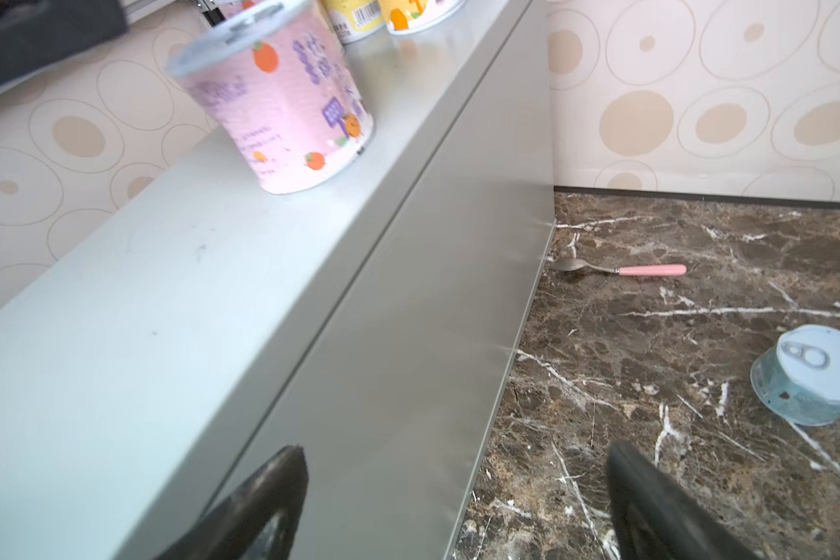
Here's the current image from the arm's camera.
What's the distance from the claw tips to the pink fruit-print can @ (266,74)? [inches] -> 6
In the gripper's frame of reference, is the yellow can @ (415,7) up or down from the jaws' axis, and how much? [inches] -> up: 6
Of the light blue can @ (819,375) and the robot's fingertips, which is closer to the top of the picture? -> The light blue can @ (819,375).
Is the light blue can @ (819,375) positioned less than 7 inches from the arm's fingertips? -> No.
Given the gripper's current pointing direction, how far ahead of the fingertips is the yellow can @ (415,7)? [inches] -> 10
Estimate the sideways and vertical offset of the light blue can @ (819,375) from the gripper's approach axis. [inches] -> right: 14, down: 5
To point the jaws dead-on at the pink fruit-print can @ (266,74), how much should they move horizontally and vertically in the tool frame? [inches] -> left: 3, up: 4
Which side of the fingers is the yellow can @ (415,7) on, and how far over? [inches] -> left: 1
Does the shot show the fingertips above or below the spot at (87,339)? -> Below.
